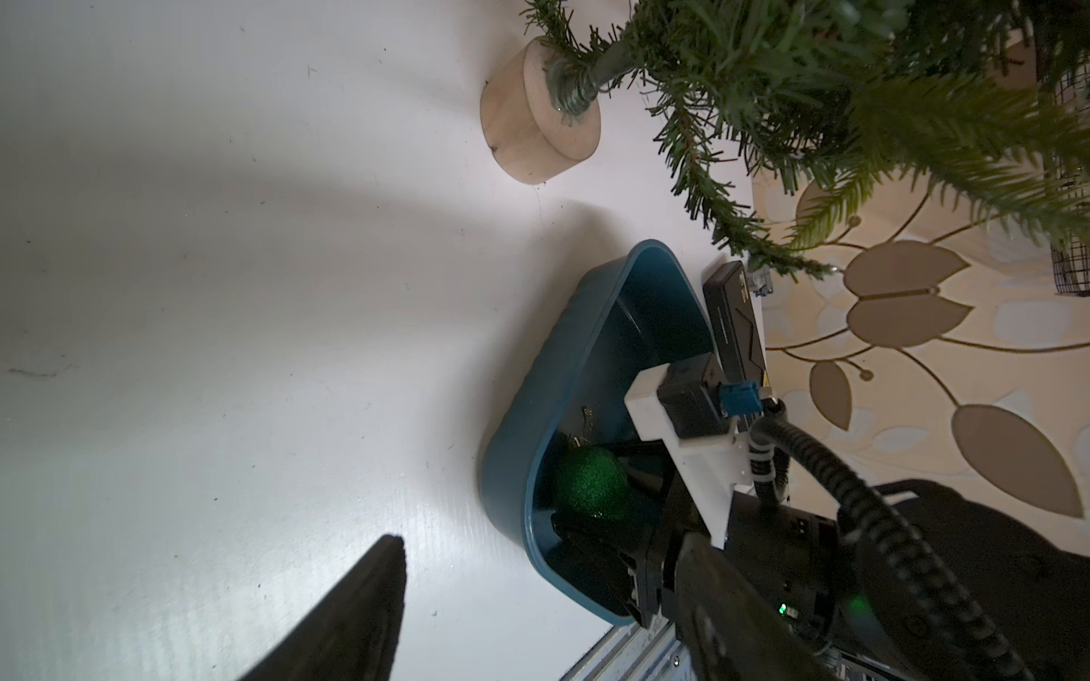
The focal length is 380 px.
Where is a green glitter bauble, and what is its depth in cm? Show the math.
Position in the image: (592, 478)
Opposite edges: (556, 476), (629, 486)
Apparent span = √((629 - 556)² + (486 - 476)²) = 74 px
True span ≈ 5.3 cm
Distance from the camera = focal length · true span / apparent span = 380 · 5.3 / 74 = 27.2 cm
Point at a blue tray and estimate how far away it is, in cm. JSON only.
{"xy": [630, 324], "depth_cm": 37.8}
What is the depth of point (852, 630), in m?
0.18
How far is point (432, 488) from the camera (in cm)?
23.1
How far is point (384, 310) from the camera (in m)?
0.22
